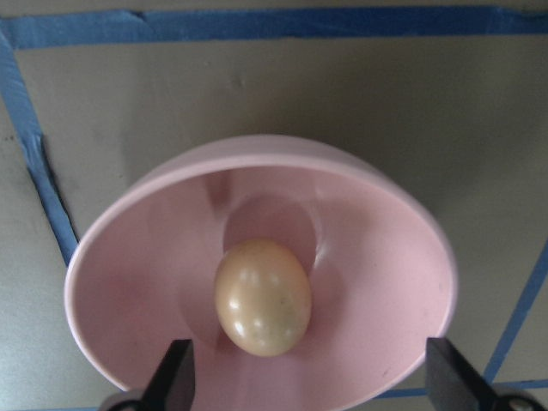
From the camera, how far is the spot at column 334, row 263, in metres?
About 0.183 metres.
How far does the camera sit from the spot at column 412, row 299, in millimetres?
About 157 millimetres.
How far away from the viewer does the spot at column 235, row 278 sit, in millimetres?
About 165 millimetres.
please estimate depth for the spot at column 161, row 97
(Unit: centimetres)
About 14.8 centimetres.
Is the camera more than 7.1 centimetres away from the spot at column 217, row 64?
Yep.
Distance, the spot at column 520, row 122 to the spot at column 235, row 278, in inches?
About 5.2 inches.
